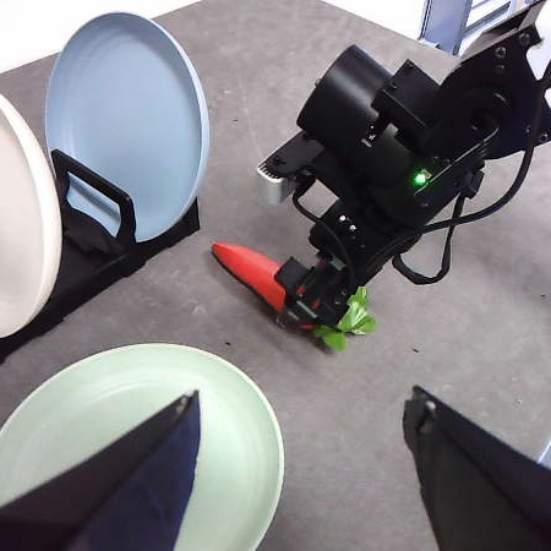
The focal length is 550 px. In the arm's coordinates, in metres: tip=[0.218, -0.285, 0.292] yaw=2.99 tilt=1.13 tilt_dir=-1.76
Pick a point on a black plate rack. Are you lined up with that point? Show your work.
Black plate rack: at (88, 263)
Where the gripper would land, going straight down: below the picture
Gap right in the picture: about -0.183 m
Gap up in the picture: about 0.312 m
Picture right, in the arm's axes = (cos(yaw), sin(yaw)) = (cos(2.99), sin(2.99)) = (-0.989, 0.151)
Picture up, in the arm's axes = (-sin(yaw), cos(yaw)) = (-0.151, -0.989)
Move = gap right * picture right + gap up * picture up = -0.183 * (-0.989, 0.151) + 0.312 * (-0.151, -0.989) = (0.134, -0.336) m
New position = tip + move = (0.218, -0.285) + (0.134, -0.336) = (0.352, -0.621) m
Distance to move = sqrt(0.134^2 + (-0.336)^2) = 0.362 m
Lined up (within 0.02 m)? 0.362 >= 0.02, so no
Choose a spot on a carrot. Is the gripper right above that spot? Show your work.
Carrot: at (249, 266)
Where the gripper would land, going straight down: below the picture
Gap right in the picture: about -0.034 m
Gap up in the picture: about 0.307 m
Picture right, in the arm's axes = (cos(yaw), sin(yaw)) = (cos(2.99), sin(2.99)) = (-0.989, 0.151)
Picture up, in the arm's axes = (-sin(yaw), cos(yaw)) = (-0.151, -0.989)
Move = gap right * picture right + gap up * picture up = -0.034 * (-0.989, 0.151) + 0.307 * (-0.151, -0.989) = (-0.013, -0.309) m
New position = tip + move = (0.218, -0.285) + (-0.013, -0.309) = (0.205, -0.594) m
Distance to move = sqrt((-0.013)^2 + (-0.309)^2) = 0.309 m
Lined up (within 0.02 m)? 0.309 >= 0.02, so no
